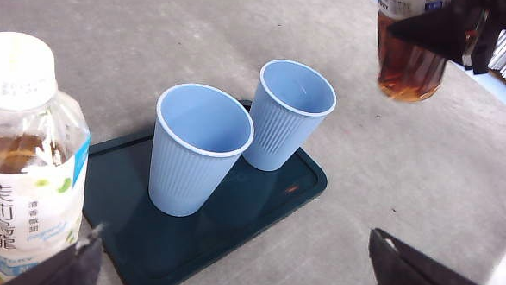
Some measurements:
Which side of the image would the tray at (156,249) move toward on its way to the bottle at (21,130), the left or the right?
Left.
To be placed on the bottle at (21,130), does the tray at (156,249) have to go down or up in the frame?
Up.
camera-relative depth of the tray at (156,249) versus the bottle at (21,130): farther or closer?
Farther.
